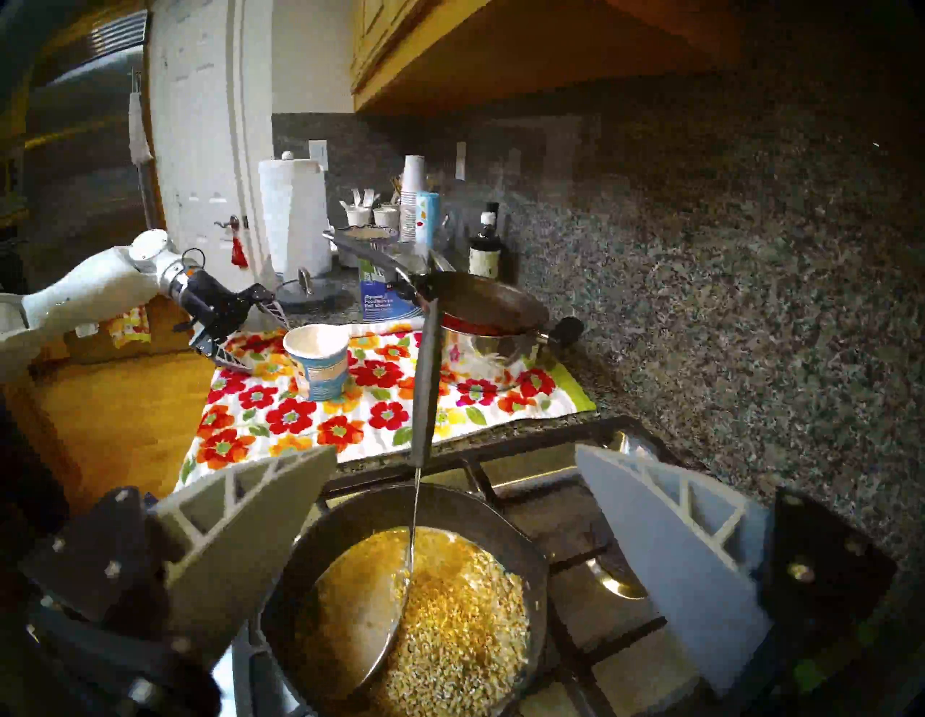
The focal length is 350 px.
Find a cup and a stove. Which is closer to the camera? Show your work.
Cup: pixel (329, 377), depth: about 47.3 cm
Stove: pixel (611, 661), depth: about 21.7 cm
Comparison: 21.7 < 47.3
Answer: stove
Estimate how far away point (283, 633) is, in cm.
17.1
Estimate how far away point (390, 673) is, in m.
0.17
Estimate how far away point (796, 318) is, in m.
0.30
